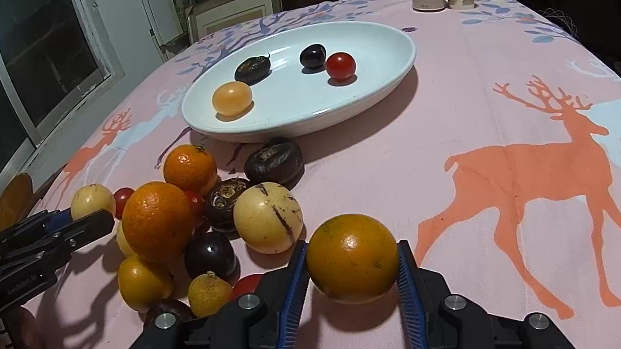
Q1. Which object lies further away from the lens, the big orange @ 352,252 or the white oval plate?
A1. white oval plate

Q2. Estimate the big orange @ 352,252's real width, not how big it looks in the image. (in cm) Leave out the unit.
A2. 4

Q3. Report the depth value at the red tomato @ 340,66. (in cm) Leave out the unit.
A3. 27

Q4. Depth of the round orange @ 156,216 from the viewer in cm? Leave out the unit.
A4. 12

